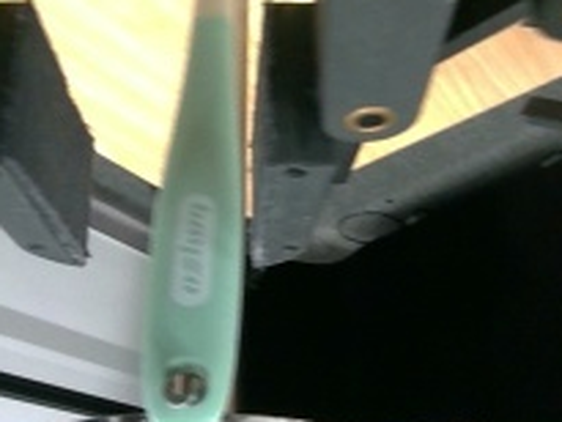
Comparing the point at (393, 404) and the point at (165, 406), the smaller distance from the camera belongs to the point at (165, 406).
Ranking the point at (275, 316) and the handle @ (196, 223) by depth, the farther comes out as the point at (275, 316).
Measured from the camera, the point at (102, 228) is 1.86 m away.
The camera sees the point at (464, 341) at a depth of 1.60 m.
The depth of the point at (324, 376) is 1.81 m.
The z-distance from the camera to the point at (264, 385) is 1.85 m.
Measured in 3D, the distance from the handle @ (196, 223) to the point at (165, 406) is 0.03 m.
